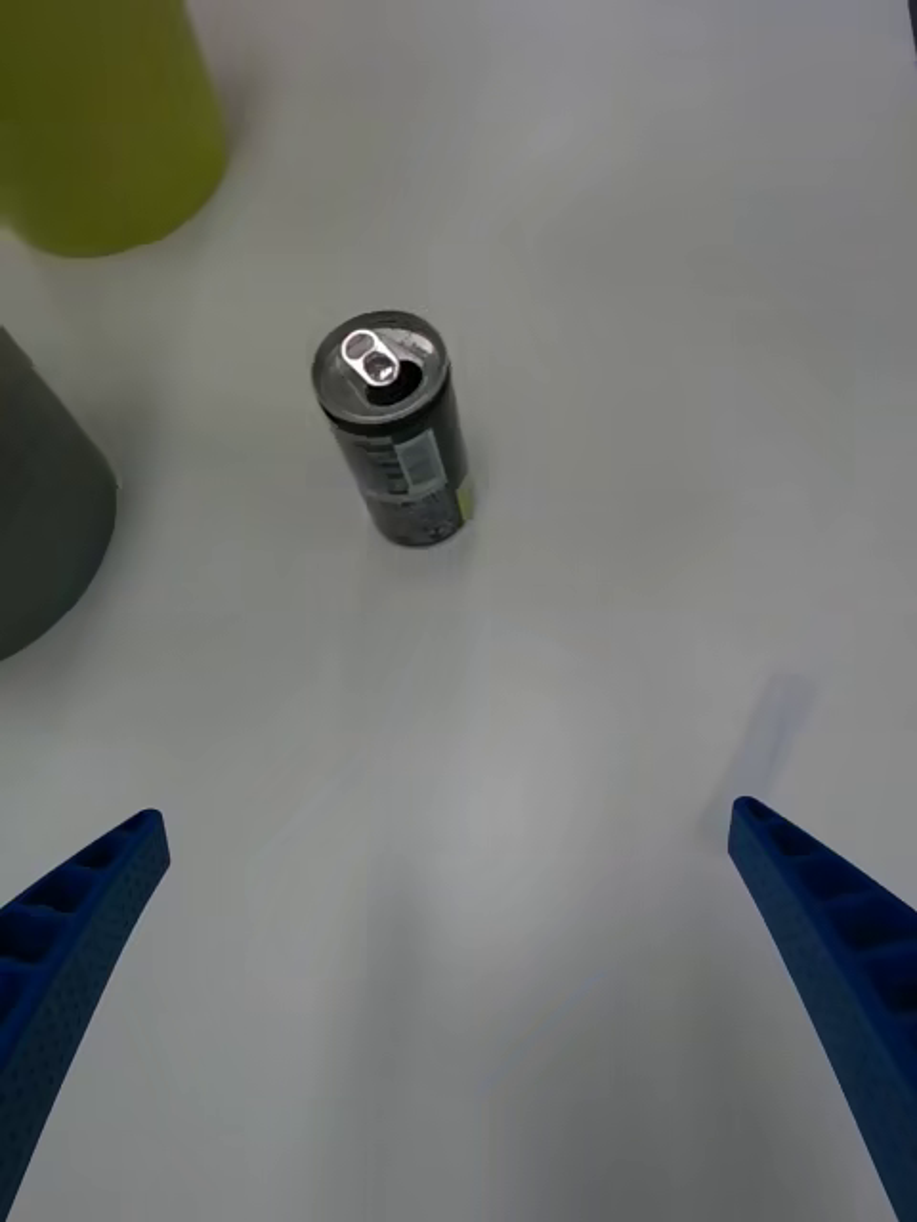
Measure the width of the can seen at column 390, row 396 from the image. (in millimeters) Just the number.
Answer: 49
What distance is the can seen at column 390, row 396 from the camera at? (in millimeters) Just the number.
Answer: 280
